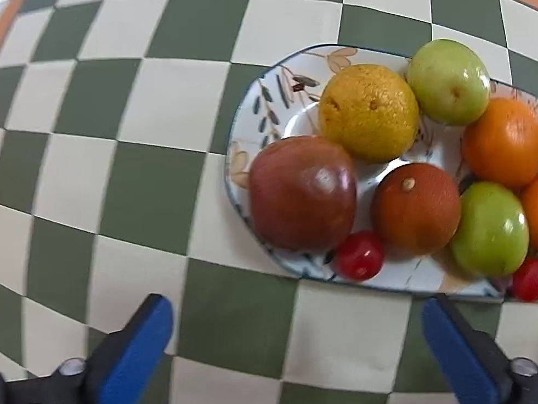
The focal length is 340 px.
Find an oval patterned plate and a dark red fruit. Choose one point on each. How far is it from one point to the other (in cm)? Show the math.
Oval patterned plate: at (279, 107), depth ~ 22.5 cm
Dark red fruit: at (358, 261), depth ~ 18.3 cm
Gap across the image ~ 10.8 cm
Depth gap = 22.5 - 18.3 = 4.2 cm
Straight-line distance = sqrt(gap across the image**2 + depth gap**2) = sqrt(10.8**2 + 4.2**2) = 11.6 cm
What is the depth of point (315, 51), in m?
0.219
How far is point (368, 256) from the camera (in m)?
0.183
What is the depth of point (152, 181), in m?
0.236
